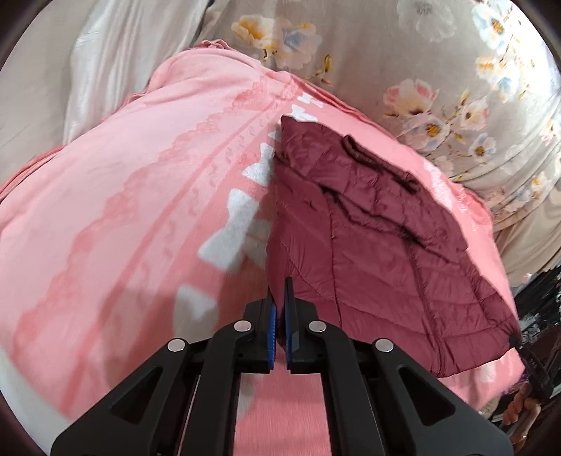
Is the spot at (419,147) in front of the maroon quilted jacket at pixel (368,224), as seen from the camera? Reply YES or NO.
NO
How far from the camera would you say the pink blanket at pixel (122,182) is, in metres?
0.23m
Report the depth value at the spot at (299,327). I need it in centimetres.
8cm
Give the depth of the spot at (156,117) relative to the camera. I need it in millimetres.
329mm
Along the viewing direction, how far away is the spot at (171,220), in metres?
0.22m
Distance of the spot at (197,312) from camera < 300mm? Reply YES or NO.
YES
